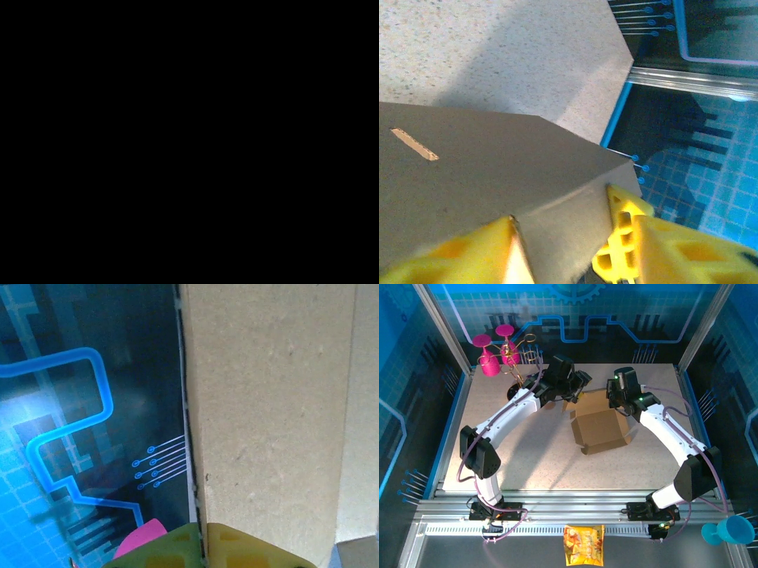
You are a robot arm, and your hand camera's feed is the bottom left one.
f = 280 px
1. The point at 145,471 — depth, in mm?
614mm.
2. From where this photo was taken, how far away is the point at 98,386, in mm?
456mm.
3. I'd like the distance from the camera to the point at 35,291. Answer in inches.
13.7in.
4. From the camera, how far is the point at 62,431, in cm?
45.6cm.
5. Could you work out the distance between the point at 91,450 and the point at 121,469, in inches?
3.4in.
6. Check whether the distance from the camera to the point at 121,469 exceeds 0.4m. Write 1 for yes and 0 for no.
1
